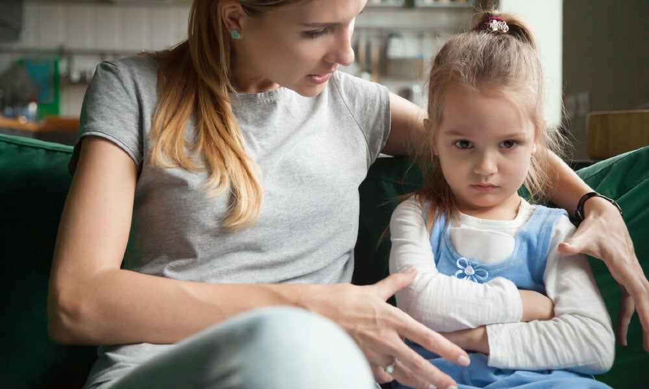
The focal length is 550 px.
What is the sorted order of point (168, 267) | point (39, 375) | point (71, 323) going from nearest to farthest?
point (71, 323) → point (168, 267) → point (39, 375)

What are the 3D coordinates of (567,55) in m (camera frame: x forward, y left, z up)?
(2.87, -1.26, 0.72)

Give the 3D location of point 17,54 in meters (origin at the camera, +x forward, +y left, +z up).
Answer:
(4.87, 2.70, 1.23)

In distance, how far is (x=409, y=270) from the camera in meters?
0.87

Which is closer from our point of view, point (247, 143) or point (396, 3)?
point (247, 143)

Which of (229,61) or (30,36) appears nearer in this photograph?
(229,61)

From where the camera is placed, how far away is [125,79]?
944 millimetres

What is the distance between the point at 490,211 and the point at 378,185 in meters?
0.33

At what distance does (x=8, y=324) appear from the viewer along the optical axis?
1087mm

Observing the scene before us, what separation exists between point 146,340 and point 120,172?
26 cm

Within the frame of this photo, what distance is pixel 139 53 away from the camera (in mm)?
1051

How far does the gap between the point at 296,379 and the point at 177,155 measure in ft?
1.85

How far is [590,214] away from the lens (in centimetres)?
95

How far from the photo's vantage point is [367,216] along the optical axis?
50.1 inches

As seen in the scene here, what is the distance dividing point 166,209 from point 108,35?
15.0ft

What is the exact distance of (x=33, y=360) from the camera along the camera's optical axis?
1.09 meters

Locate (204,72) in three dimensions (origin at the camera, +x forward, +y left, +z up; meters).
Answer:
(1.01, 0.22, 0.22)

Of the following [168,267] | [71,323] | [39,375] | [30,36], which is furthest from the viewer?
[30,36]

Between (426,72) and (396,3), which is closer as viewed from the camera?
(426,72)

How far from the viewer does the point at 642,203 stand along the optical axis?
1052 mm

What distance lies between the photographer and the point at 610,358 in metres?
0.82

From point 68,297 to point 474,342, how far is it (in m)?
0.60

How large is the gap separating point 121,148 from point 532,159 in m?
0.77
